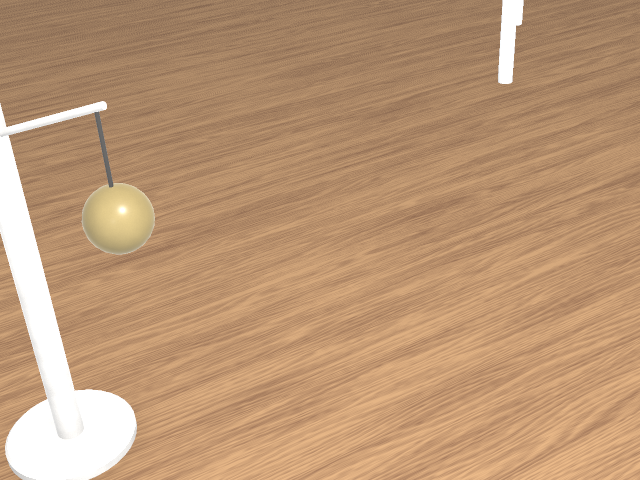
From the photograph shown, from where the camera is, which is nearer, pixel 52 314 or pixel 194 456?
pixel 52 314

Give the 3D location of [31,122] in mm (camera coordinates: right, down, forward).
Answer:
(-225, -92, 664)

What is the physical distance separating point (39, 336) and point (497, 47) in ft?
4.40

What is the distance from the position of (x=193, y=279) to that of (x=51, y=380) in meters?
0.33

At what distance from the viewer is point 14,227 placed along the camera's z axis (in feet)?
2.38

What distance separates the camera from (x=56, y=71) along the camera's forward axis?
1857 mm

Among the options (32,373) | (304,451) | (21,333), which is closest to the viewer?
(304,451)

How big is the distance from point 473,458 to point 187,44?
1408 mm

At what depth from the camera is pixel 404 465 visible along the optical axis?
81.7 cm

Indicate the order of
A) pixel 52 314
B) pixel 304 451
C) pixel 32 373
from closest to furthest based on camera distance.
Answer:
pixel 52 314 → pixel 304 451 → pixel 32 373

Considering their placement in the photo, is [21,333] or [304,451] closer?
[304,451]

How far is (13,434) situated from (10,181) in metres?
0.29

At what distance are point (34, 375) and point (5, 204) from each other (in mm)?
314

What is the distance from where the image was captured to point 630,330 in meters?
0.98

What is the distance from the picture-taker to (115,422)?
34.18 inches

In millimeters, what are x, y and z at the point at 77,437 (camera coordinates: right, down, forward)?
(-243, 198, 852)

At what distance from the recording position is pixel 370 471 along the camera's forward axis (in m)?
0.81

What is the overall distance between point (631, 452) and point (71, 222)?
0.84m

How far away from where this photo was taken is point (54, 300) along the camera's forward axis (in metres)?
1.09

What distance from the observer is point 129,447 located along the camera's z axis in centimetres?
84.9

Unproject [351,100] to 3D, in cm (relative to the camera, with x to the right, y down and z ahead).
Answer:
(6.0, -26.7, 162.6)

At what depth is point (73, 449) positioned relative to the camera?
2.749 ft
